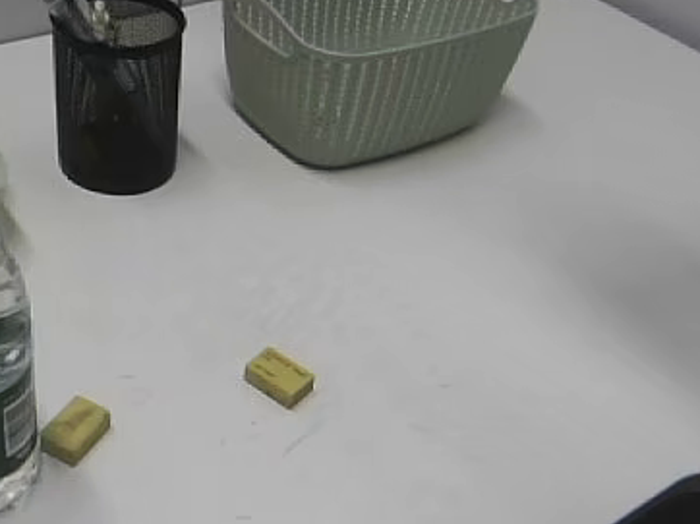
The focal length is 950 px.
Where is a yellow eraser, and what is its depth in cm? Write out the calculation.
Position in the image: (271, 372)
Opposite edges: (252, 360), (306, 394)
Apparent size = √((306 - 252)² + (394 - 360)²) = 64 px
Physical size ≈ 3.4 cm
Distance = focal length · physical size / apparent size = 950 · 3.4 / 64 = 50.5 cm
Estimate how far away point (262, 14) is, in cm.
61.4
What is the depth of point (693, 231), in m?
0.652
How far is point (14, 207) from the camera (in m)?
0.593
